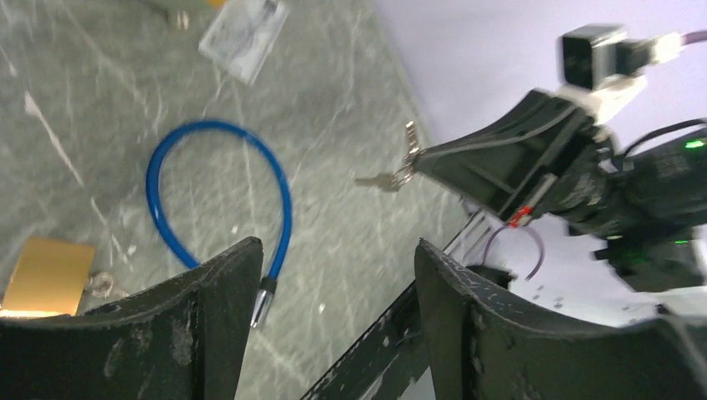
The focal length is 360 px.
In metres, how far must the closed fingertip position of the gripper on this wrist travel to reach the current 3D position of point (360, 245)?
0.424

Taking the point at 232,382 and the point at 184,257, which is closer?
the point at 232,382

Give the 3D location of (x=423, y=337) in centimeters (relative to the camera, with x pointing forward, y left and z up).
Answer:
(59.9, -11.9, -22.6)

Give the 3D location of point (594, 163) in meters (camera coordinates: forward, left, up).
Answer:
(0.267, -0.180, 0.029)

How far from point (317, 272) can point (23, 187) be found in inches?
12.92

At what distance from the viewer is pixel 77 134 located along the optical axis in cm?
35.9

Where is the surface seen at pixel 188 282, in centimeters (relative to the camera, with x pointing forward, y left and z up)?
(9.4, 4.3, -2.1)

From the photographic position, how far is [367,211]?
596 mm

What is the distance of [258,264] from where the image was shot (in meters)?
0.139

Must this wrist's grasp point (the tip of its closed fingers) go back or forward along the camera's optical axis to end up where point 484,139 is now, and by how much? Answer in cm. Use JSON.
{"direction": "forward", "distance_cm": 12.1}

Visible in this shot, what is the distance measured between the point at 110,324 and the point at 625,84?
326 mm

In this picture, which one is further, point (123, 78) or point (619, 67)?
point (123, 78)

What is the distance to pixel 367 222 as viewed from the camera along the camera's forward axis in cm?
59.0

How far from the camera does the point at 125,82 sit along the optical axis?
1.310 ft

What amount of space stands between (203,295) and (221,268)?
0.015m

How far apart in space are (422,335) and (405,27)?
0.617m

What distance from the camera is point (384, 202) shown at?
2.067 ft

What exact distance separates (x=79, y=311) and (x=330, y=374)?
0.982 feet

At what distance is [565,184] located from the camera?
26.4 centimetres

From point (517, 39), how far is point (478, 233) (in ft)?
1.297

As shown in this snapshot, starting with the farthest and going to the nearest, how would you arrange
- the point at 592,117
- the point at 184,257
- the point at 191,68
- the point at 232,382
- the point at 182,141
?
1. the point at 191,68
2. the point at 182,141
3. the point at 184,257
4. the point at 592,117
5. the point at 232,382

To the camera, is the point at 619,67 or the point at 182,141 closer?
the point at 619,67

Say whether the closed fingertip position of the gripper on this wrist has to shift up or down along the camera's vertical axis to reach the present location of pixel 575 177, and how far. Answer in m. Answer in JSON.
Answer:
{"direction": "up", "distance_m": 0.036}

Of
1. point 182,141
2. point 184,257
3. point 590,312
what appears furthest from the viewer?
point 590,312

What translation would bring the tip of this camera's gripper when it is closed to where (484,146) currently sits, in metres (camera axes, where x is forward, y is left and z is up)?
(0.116, -0.104, 0.059)

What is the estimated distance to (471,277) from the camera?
0.336 ft

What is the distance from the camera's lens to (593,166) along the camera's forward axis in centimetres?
26.7
